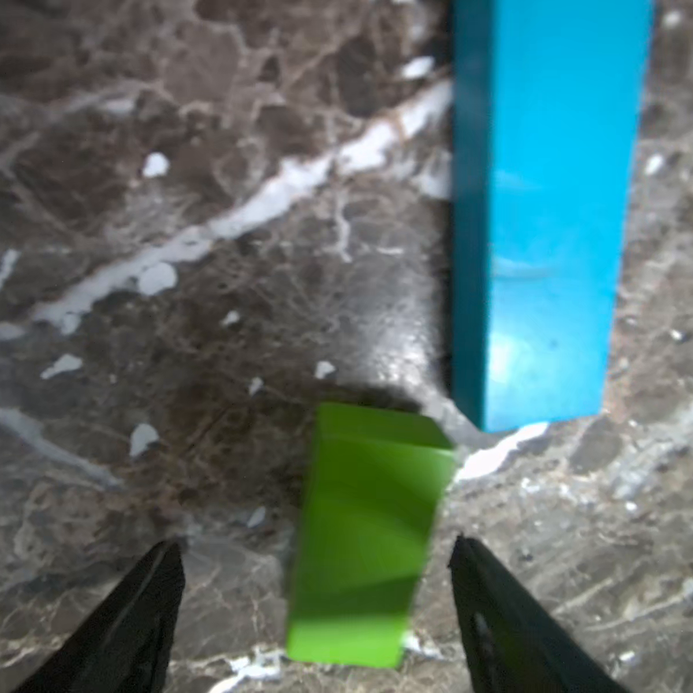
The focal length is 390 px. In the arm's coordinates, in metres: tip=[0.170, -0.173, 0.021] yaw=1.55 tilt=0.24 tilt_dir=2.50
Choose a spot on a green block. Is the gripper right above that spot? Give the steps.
Green block: pixel (384, 465)
Where the gripper would land: (311, 556)
Offset right in the image ≈ 0.014 m
Offset up in the image ≈ 0.028 m
Image right, in the arm's axes = (cos(yaw), sin(yaw)) = (cos(1.55), sin(1.55)) = (0.021, 1.000)
Image up, in the arm's axes = (-sin(yaw), cos(yaw)) = (-1.000, 0.021)
Move = offset right × image right + offset up × image up = 0.014 × (0.021, 1.000) + 0.028 × (-1.000, 0.021) = (-0.028, 0.015) m
Goal = tip + move = (0.170, -0.173) + (-0.028, 0.015) = (0.142, -0.158) m
Distance to move = √((-0.028)² + 0.015²) = 0.032 m
Lined up (within 0.02 m)? 0.032 ≥ 0.02, so no
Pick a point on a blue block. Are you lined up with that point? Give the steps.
Blue block: pixel (549, 61)
Where the gripper would land: (311, 556)
Offset right in the image ≈ 0.041 m
Offset up in the image ≈ 0.099 m
Image right, in the arm's axes = (cos(yaw), sin(yaw)) = (cos(1.55), sin(1.55)) = (0.021, 1.000)
Image up, in the arm's axes = (-sin(yaw), cos(yaw)) = (-1.000, 0.021)
Move = offset right × image right + offset up × image up = 0.041 × (0.021, 1.000) + 0.099 × (-1.000, 0.021) = (-0.098, 0.043) m
Goal = tip + move = (0.170, -0.173) + (-0.098, 0.043) = (0.072, -0.130) m
Distance to move = √((-0.098)² + 0.043²) = 0.107 m
Lined up (within 0.02 m)? 0.107 ≥ 0.02, so no
